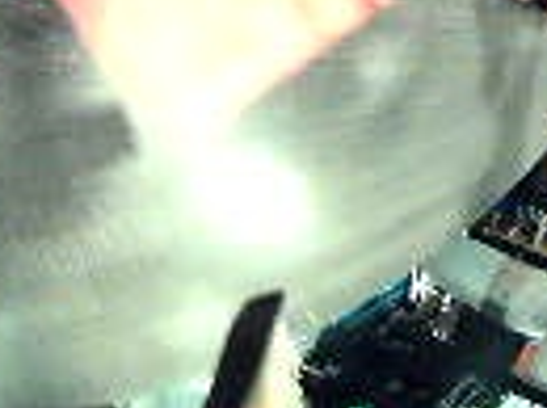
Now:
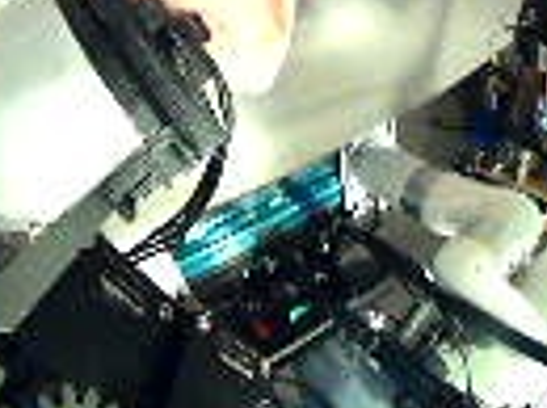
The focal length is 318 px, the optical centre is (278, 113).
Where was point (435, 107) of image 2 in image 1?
hidden
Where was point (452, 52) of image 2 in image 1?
[535, 135]
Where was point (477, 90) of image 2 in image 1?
hidden
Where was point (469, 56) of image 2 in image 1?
[545, 137]
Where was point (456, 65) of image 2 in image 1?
[536, 148]
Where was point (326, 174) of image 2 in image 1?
hidden
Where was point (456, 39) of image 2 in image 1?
[540, 122]
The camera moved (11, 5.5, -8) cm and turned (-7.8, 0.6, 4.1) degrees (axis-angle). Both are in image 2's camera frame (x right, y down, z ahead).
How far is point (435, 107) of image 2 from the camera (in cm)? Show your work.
In image 1: hidden, so can't triangulate
Depth by eye ≈ 185.1 cm
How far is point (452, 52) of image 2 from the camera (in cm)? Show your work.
In image 1: (535, 135)
Lens distortion: too large to triangulate
Depth by eye ≈ 51.3 cm
